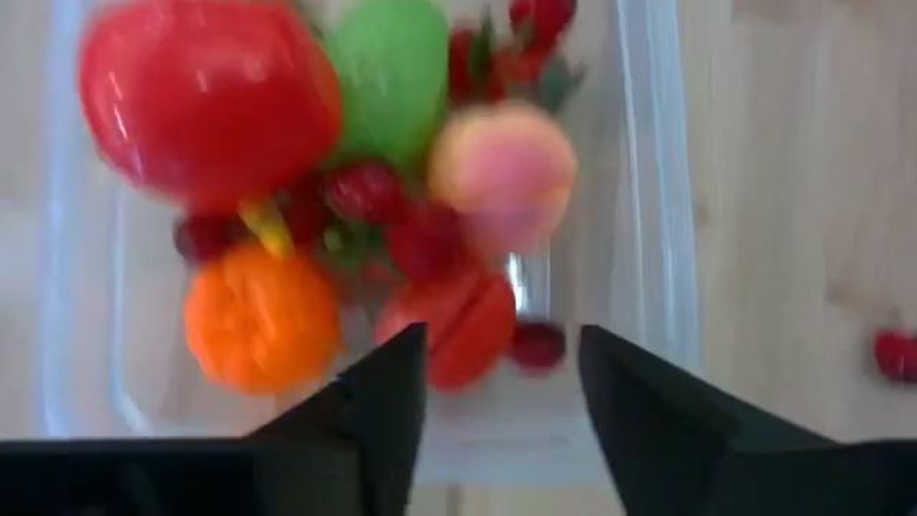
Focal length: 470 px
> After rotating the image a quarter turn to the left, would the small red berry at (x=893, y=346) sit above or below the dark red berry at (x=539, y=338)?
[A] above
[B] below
[A] above
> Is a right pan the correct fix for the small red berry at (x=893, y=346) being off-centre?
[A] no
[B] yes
[B] yes
